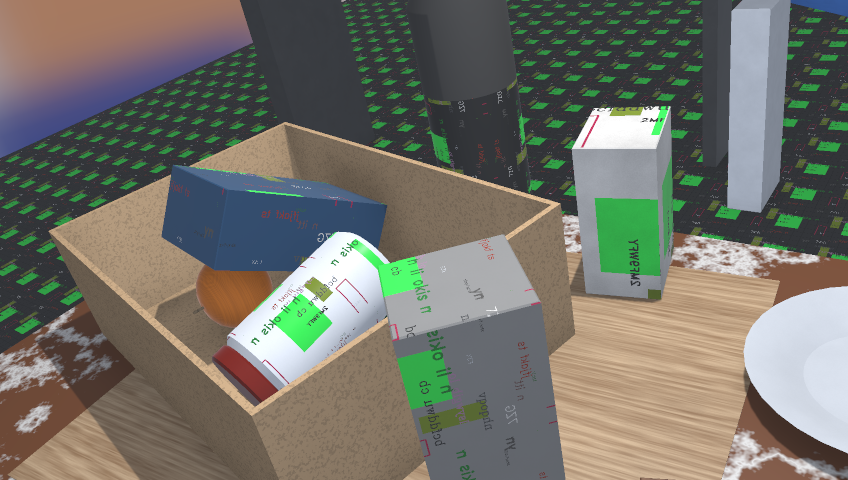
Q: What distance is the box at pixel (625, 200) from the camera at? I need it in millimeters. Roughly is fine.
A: 555 mm from the camera.
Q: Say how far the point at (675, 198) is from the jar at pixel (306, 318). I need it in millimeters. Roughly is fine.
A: It comes to 2214 mm.
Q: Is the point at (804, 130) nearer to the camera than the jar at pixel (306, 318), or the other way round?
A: Pretty sure it's the jar at pixel (306, 318).
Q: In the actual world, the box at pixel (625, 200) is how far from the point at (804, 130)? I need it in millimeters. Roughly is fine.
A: Straight line: 2577 mm.
